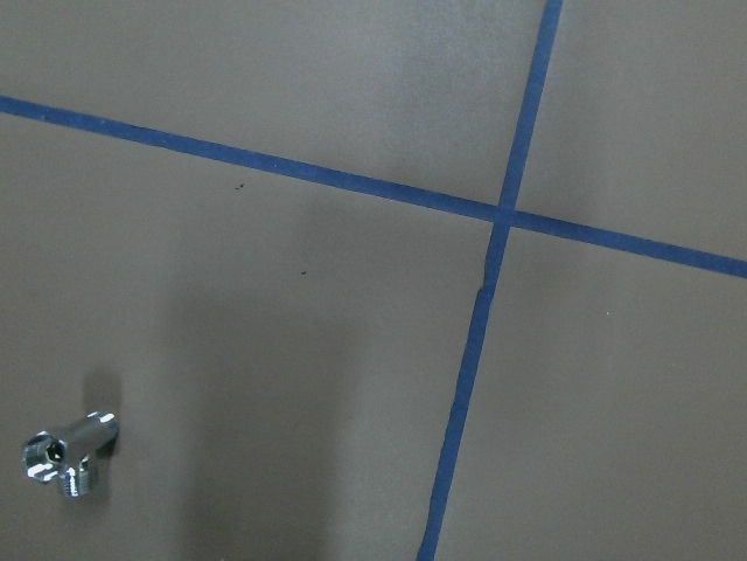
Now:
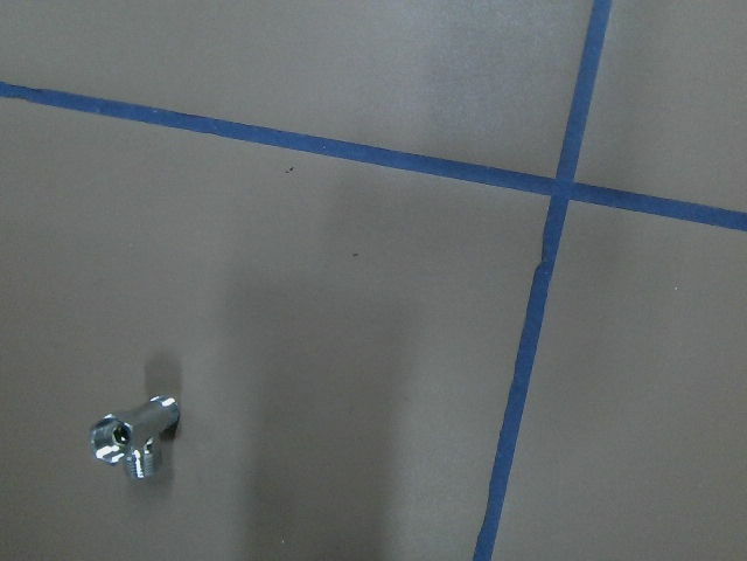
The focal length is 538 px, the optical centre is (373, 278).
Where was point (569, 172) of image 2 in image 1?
[510, 200]
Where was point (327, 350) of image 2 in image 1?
[273, 367]
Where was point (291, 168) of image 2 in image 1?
[241, 185]
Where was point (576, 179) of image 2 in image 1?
[517, 207]
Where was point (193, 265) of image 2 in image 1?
[137, 279]
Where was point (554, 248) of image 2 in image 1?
[496, 272]
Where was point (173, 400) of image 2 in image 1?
[112, 416]
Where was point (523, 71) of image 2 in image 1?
[470, 102]
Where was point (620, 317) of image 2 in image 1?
[555, 339]
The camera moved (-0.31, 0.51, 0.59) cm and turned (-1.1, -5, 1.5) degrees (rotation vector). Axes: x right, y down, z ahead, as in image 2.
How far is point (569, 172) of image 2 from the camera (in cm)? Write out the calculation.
Same point in image 1: (510, 200)
Lens distortion: small
Without the rotation = (510, 200) rotated by (1.1, 5, -1.5) degrees = (559, 183)
Disparity in y = 183 - 172 = 11 px
Pixels from centre = 183 - 278 = -95 px
Depth = (focal length × move down - pixels from centre × move ahead) / disparity = (538 × 0.51 - (-95) × 0.59) / 11 = (274.38 - (-56.05)) / 11 = 330.43 / 11 = 30.0 cm
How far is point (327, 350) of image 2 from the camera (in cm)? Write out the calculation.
Same point in image 1: (273, 367)
Lens distortion: small
Without the rotation = (273, 367) rotated by (1.1, 5, -1.5) degrees = (323, 357)
Disparity in y = 357 - 350 = 7 px, too small to triangulate
Depth by eye ≈ 32.5 cm
